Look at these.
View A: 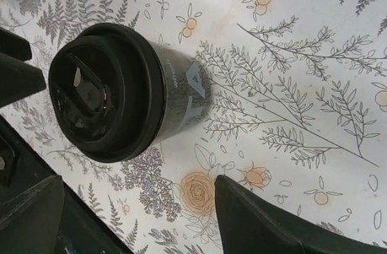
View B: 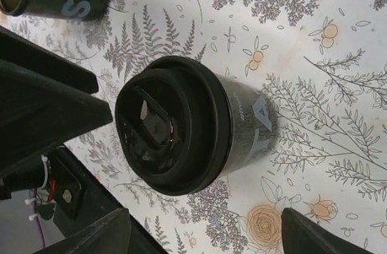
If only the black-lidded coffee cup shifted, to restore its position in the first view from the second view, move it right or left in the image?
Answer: left
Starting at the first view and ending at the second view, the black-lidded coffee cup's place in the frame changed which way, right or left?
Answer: right
